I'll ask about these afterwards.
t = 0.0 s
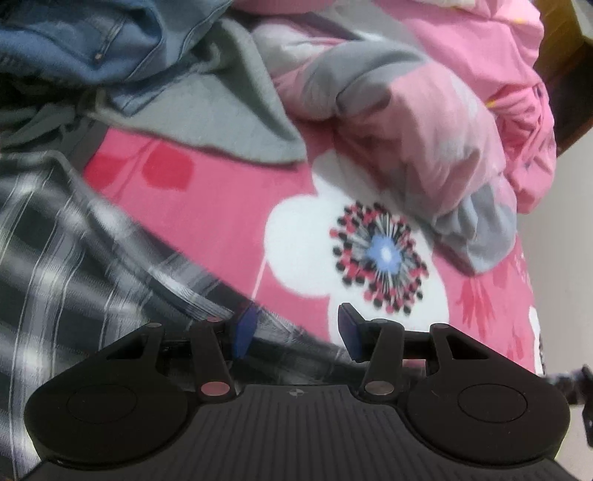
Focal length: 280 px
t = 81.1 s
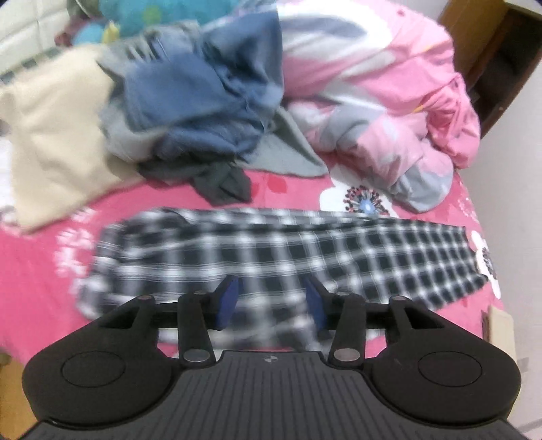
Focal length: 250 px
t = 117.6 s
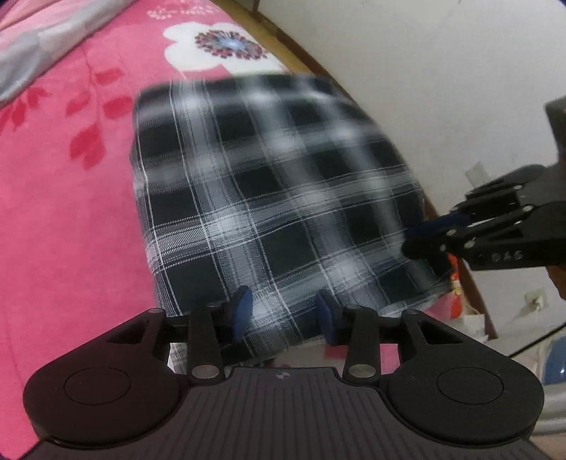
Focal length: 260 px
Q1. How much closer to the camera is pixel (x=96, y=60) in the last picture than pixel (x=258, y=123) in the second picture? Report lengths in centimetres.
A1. 19.9 centimeters

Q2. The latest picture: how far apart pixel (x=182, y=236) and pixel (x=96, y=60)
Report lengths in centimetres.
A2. 41.2 centimeters

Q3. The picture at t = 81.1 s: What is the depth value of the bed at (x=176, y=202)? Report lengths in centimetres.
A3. 42.3 centimeters

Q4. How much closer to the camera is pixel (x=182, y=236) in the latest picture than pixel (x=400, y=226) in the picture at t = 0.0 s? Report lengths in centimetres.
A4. 15.9 centimeters

